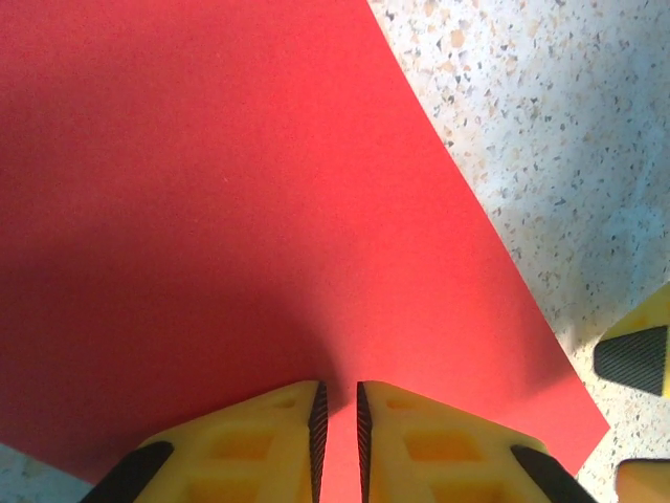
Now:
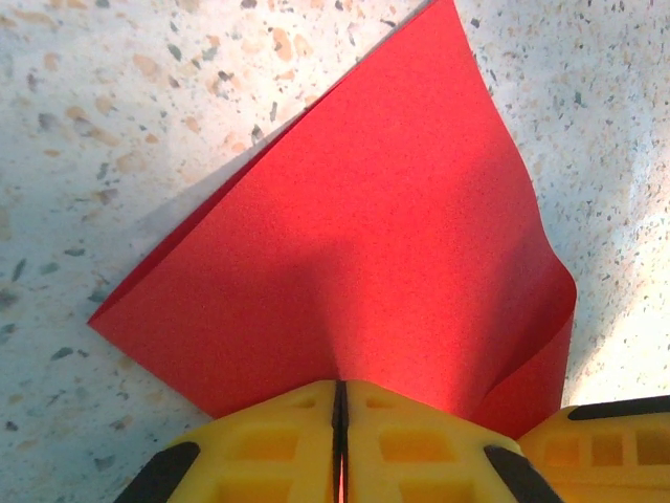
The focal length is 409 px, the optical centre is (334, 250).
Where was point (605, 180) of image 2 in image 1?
[556, 77]
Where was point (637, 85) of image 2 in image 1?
out of view
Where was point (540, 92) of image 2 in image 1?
out of view
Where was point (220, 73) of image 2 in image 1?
out of view
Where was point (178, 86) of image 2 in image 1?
out of view
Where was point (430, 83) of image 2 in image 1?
out of view
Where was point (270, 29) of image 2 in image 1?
out of view
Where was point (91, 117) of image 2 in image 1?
out of view
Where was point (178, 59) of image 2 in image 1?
out of view
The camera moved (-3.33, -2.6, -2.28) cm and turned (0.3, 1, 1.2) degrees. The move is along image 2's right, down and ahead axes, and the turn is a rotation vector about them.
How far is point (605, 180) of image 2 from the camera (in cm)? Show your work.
In image 1: (556, 77)
Lens distortion: small
Without the rotation = (556, 77) rotated by (-0.3, -1, -1.2) degrees = (543, 77)
Shift in y = 77 - 180 = -103 px
Pixels from centre = 77 - 250 = -173 px
Depth = (focal length · move down - pixels from centre · move ahead) / shift = (409 · (-2.6) - (-173) · (-2.28)) / (-103) = (-1063.4 - 394.44) / (-103) = -1457.84 / (-103) = 14.2 cm
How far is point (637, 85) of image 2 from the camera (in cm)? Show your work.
In image 1: out of view, so can't triangulate
Depth by eye ≈ 14.0 cm
